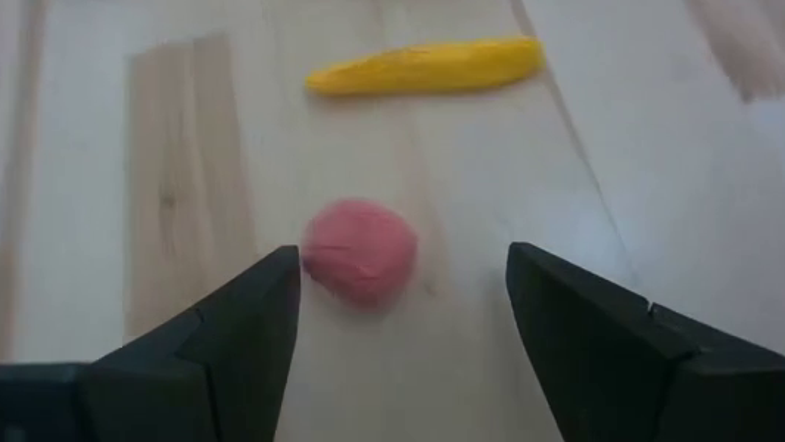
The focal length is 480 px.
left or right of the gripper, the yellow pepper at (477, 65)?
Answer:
Right
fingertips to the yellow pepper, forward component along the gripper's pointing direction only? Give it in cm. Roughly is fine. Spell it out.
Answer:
Four centimetres
